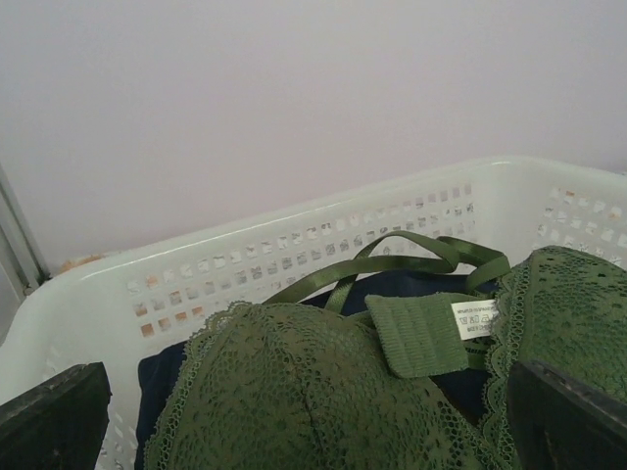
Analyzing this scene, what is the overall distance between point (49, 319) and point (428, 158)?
421 millimetres

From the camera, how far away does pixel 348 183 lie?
0.50 m

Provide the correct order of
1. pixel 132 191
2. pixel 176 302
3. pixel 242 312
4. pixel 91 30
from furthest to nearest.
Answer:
pixel 132 191 > pixel 91 30 > pixel 176 302 > pixel 242 312

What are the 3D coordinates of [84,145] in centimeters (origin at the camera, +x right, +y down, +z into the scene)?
(-24.4, -9.6, 44.1)

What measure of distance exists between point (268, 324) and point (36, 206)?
42.8cm

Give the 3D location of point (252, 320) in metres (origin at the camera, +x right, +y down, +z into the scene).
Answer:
(-0.024, 0.034, 0.167)

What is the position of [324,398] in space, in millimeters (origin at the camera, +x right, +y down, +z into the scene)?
(4, 53, 138)

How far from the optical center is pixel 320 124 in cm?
46.6

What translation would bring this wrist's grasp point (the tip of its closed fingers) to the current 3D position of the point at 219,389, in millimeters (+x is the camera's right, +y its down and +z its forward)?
(-31, 20, 51)

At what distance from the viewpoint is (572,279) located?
0.635ft

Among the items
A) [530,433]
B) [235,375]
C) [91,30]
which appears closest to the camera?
[530,433]

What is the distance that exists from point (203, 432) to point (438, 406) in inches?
3.34

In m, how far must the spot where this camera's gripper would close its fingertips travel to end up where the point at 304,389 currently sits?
0.05

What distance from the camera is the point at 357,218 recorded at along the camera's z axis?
0.29m

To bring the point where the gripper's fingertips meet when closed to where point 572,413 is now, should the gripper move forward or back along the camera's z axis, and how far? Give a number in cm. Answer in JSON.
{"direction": "back", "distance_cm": 2.2}

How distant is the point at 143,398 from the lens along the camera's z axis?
21.6 centimetres

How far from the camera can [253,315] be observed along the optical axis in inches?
6.66

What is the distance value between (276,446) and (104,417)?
0.186 ft

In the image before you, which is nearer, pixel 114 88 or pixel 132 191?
pixel 114 88

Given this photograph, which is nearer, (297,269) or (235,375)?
(235,375)

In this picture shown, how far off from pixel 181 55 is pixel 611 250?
393 millimetres

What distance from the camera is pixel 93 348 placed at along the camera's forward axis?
8.48 inches

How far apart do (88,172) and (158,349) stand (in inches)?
11.71

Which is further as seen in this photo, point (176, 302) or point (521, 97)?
point (521, 97)

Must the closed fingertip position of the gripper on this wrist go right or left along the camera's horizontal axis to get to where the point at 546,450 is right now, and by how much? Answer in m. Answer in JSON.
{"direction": "right", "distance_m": 0.047}

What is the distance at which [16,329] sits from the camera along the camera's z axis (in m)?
0.19

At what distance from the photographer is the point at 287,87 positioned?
442mm
